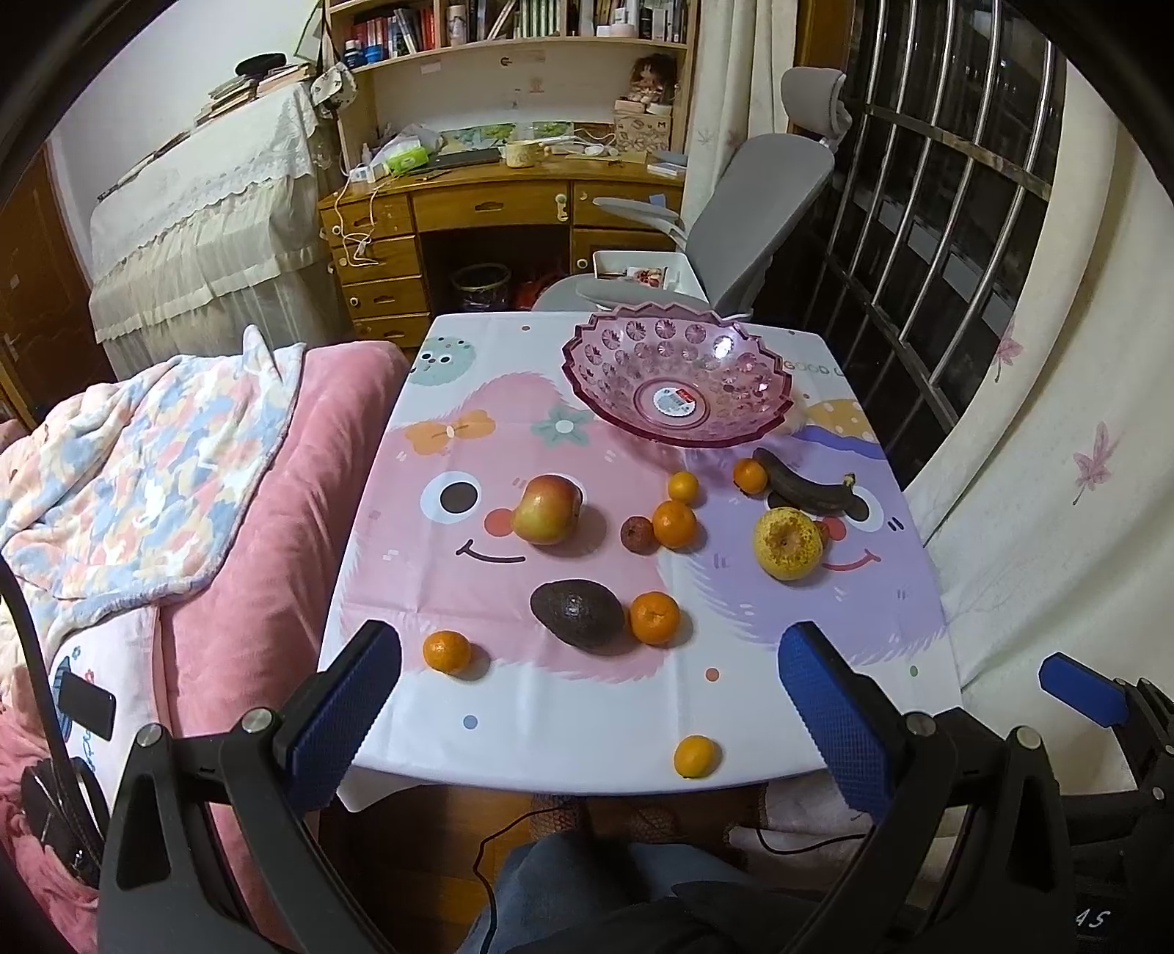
Should the operator aim the camera further right or left to frame the dark banana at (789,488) in the middle?
Answer: Right
Is it untrue that the dark banana is not left of the dark avocado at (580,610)?
Answer: No
